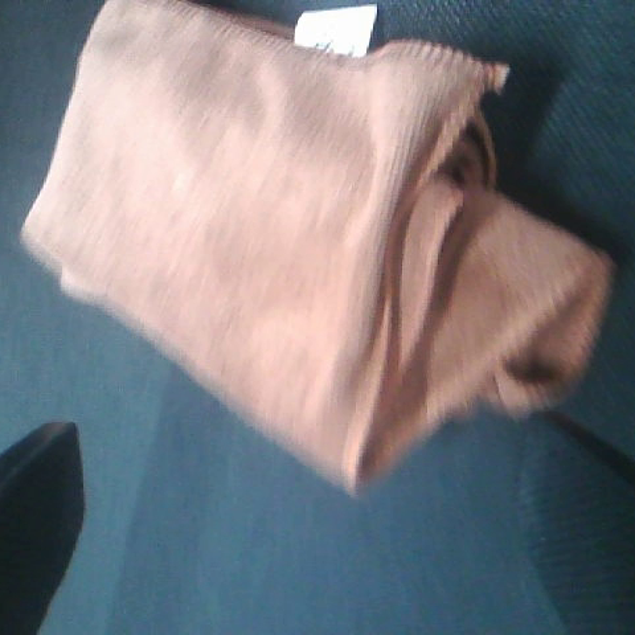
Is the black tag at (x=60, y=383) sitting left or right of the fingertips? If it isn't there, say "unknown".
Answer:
unknown
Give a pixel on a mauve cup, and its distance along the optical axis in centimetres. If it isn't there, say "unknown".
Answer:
unknown
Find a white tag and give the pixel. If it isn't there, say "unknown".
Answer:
(x=338, y=27)
